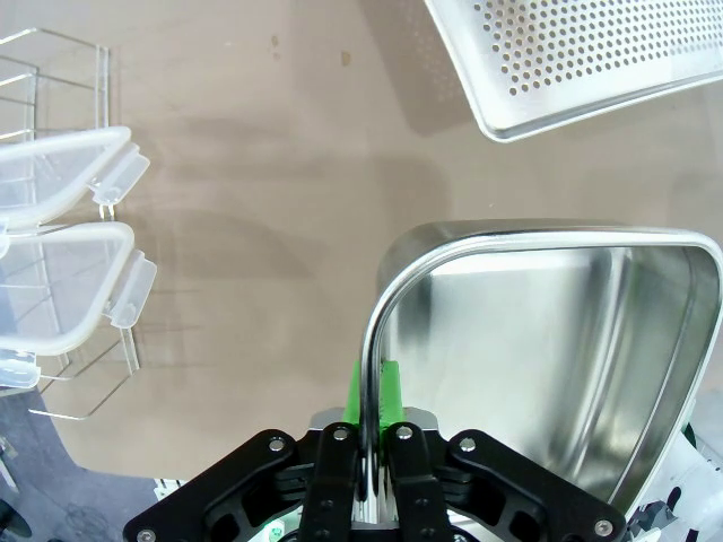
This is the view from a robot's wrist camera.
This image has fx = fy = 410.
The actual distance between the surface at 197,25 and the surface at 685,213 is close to 0.525 meters.
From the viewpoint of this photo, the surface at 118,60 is 0.275 meters away.
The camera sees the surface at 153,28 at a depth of 0.271 meters.
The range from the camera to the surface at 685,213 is 0.357 meters.
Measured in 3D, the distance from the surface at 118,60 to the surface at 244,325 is 0.263 meters.
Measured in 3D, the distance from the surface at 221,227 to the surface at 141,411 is 0.217 meters.
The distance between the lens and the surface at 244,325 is 0.348 meters.
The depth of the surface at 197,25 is 0.275 meters.
